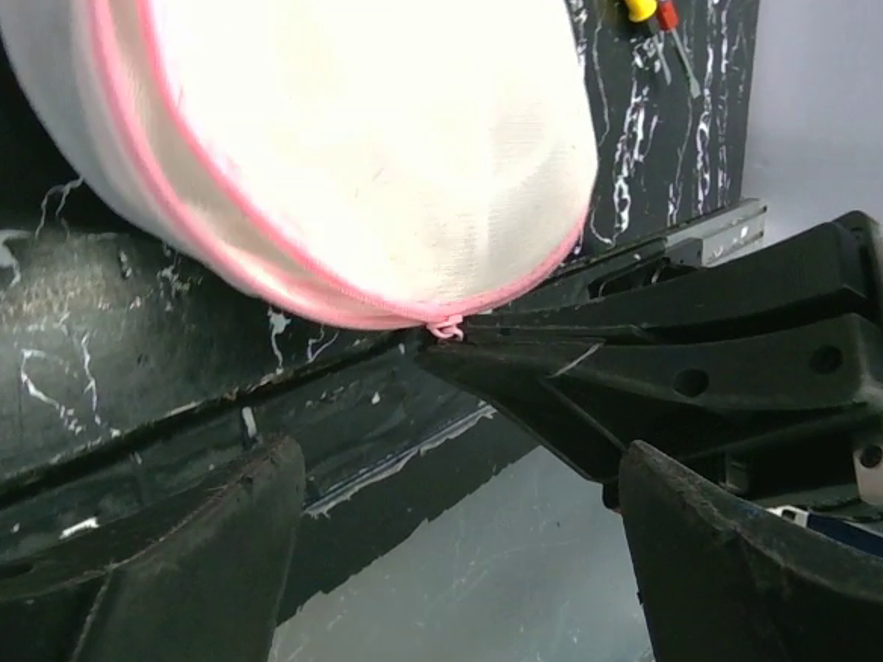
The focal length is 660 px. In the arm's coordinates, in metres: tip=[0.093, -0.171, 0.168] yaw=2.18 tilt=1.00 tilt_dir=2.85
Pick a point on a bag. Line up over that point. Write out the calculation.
Bag: pixel (345, 142)
Going straight down, the gripper lands at: (134, 328)
Error right in the image ≈ 0.014 m
Error up in the image ≈ 0.065 m
Image right, in the arm's axes = (cos(yaw), sin(yaw)) = (cos(2.18), sin(2.18)) = (-0.572, 0.820)
Image up, in the arm's axes = (-sin(yaw), cos(yaw)) = (-0.820, -0.572)
Move = error right × image right + error up × image up = 0.014 × (-0.572, 0.820) + 0.065 × (-0.820, -0.572) = (-0.061, -0.026) m
Goal = tip + move = (0.093, -0.171) + (-0.061, -0.026) = (0.032, -0.197) m
Distance to move = √((-0.061)² + (-0.026)²) = 0.066 m
Lined up already (within 0.02 m)? 0.066 ≥ 0.02, so no
